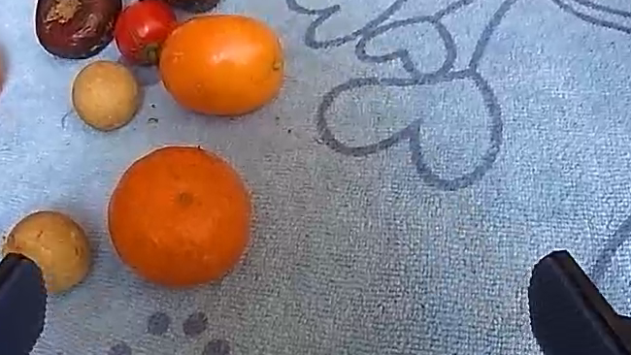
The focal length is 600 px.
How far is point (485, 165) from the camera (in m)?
0.17
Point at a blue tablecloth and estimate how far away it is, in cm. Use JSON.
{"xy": [385, 137], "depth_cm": 18.8}
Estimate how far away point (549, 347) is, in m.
0.09
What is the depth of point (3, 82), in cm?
25.2
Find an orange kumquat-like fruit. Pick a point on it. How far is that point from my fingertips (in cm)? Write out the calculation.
Where the fingertips would meet: pixel (287, 255), depth: about 12.9 cm
Orange kumquat-like fruit: pixel (219, 66), depth: about 19.1 cm
Ahead = object depth - fingertip depth = 19.1 - 12.9 = 6.2 cm
Right of the fingertips: about -2.1 cm
Down from the fingertips: about -4.5 cm
Straight-line distance = sqrt(ahead^2 + right^2 + down^2) = sqrt(6.2^2 + (-2.1)^2 + (-4.5)^2) = 7.9 cm
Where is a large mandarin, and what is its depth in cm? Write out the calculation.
Pixel: (178, 215)
Edge pixels: (107, 217), (252, 217)
Size in pixels = 252 - 107 = 145 px
True size: about 3.9 cm
Distance = focal length * true size / size in pixels = 600 * 3.9 / 145 = 16.1 cm
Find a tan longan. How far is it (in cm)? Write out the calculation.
Pixel: (107, 95)
Edge pixels: (106, 60), (106, 131)
Size in pixels = 131 - 60 = 71 px
True size: about 2.6 cm
Distance = focal length * true size / size in pixels = 600 * 2.6 / 71 = 22.0 cm
